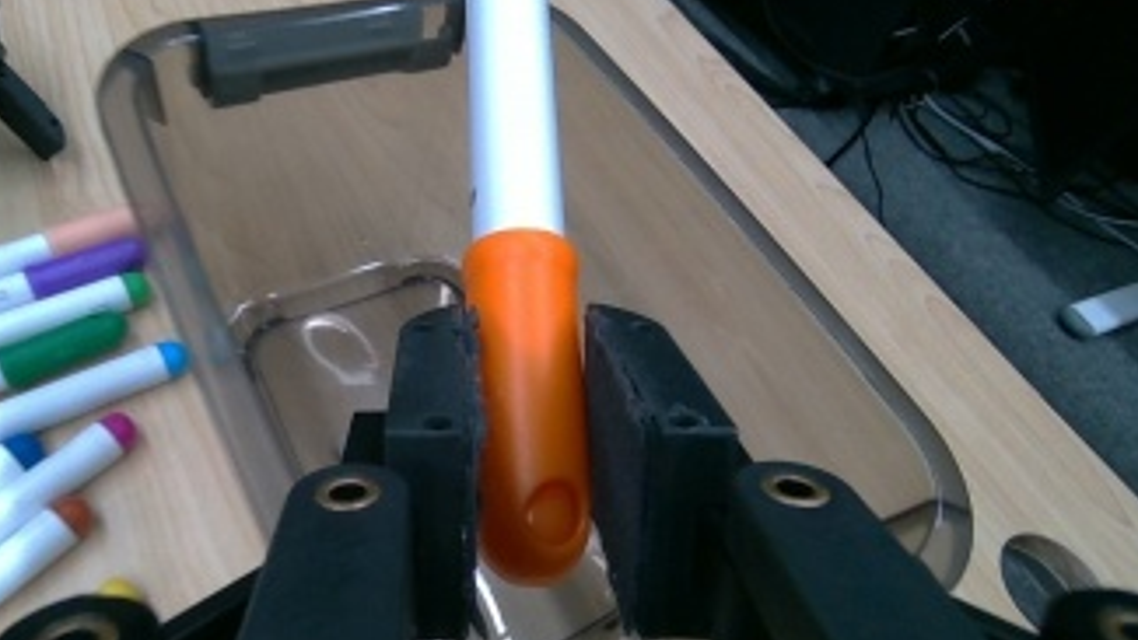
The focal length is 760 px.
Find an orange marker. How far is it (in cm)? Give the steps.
Location: (519, 257)
Opposite edges: (472, 241), (560, 236)
Size in pixels = √((560 - 472)² + (241 - 236)²) = 88 px
Real size ≈ 1.4 cm
Depth = focal length · real size / size in pixels = 760 · 1.4 / 88 = 12.1 cm
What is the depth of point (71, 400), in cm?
27.9
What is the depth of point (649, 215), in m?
0.265
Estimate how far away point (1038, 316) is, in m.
1.438
